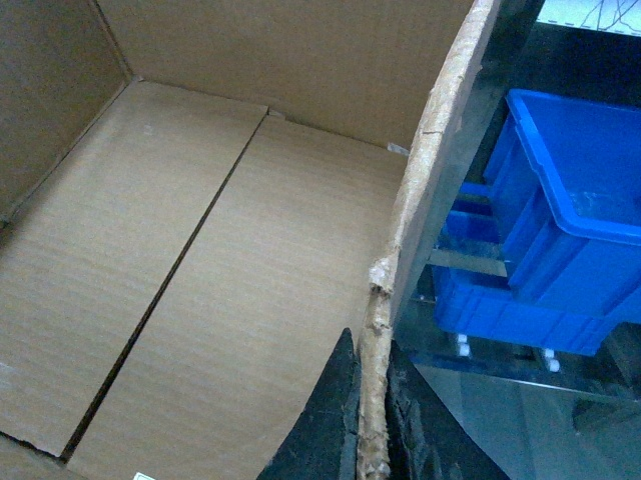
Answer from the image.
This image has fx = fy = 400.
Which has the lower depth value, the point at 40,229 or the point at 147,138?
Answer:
the point at 40,229
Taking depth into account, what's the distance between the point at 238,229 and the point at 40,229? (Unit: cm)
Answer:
14.3 cm
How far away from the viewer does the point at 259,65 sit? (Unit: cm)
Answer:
30.9 cm
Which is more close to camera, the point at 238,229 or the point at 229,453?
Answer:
the point at 229,453
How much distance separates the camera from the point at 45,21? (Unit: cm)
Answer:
27.8 cm
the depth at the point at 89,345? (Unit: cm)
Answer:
25.0 cm
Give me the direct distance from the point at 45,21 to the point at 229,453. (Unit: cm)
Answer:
31.2 cm
